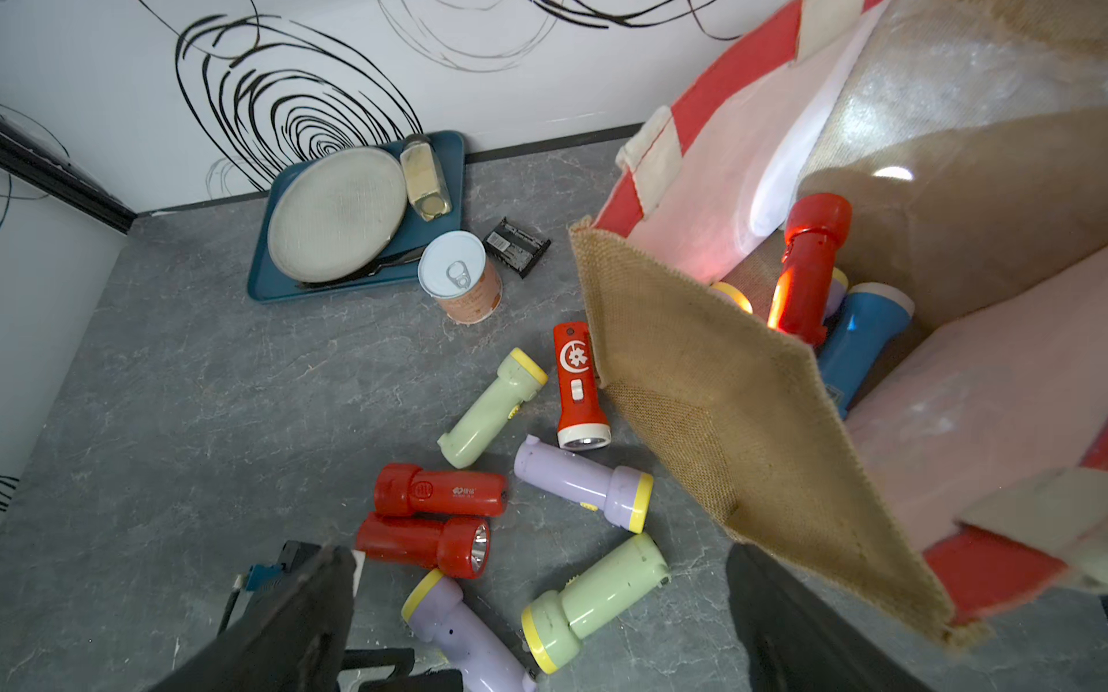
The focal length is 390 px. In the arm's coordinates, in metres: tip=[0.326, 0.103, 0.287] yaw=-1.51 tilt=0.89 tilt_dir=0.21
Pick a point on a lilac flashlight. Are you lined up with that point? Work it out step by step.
Lilac flashlight: pixel (560, 472)
Spot straight below the gripper: (602, 537)
Offset right in the image ≈ -0.032 m
Offset up in the image ≈ 0.049 m
Image right, in the arm's axes = (cos(yaw), sin(yaw)) = (cos(-1.51), sin(-1.51)) = (0.061, -0.998)
Image up, in the arm's axes = (-sin(yaw), cos(yaw)) = (0.998, 0.061)
Move = offset right × image right + offset up × image up = -0.032 × (0.061, -0.998) + 0.049 × (0.998, 0.061) = (0.047, 0.035) m
Target = tip + move = (0.326, 0.103) + (0.047, 0.035) = (0.373, 0.138) m
Distance to move = √(0.047² + 0.035²) = 0.059 m
Lined up (within 0.02 m)? 0.059 ≥ 0.02, so no
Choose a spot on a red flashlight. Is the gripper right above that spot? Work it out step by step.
Red flashlight: pixel (817, 226)
Spot straight below the gripper: (602, 537)
Offset right in the image ≈ 0.193 m
Offset up in the image ≈ 0.222 m
Image right, in the arm's axes = (cos(yaw), sin(yaw)) = (cos(-1.51), sin(-1.51)) = (0.061, -0.998)
Image up, in the arm's axes = (-sin(yaw), cos(yaw)) = (0.998, 0.061)
Move = offset right × image right + offset up × image up = 0.193 × (0.061, -0.998) + 0.222 × (0.998, 0.061) = (0.233, -0.179) m
Target = tip + move = (0.326, 0.103) + (0.233, -0.179) = (0.559, -0.076) m
Distance to move = √(0.233² + (-0.179)²) = 0.294 m
Lined up (within 0.02 m)? 0.294 ≥ 0.02, so no
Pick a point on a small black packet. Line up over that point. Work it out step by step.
Small black packet: pixel (513, 246)
Spot straight below the gripper: (602, 537)
Offset right in the image ≈ -0.087 m
Offset up in the image ≈ 0.290 m
Image right, in the arm's axes = (cos(yaw), sin(yaw)) = (cos(-1.51), sin(-1.51)) = (0.061, -0.998)
Image up, in the arm's axes = (-sin(yaw), cos(yaw)) = (0.998, 0.061)
Move = offset right × image right + offset up × image up = -0.087 × (0.061, -0.998) + 0.290 × (0.998, 0.061) = (0.284, 0.105) m
Target = tip + move = (0.326, 0.103) + (0.284, 0.105) = (0.610, 0.208) m
Distance to move = √(0.284² + 0.105²) = 0.303 m
Already lined up (within 0.02 m)? 0.303 ≥ 0.02, so no
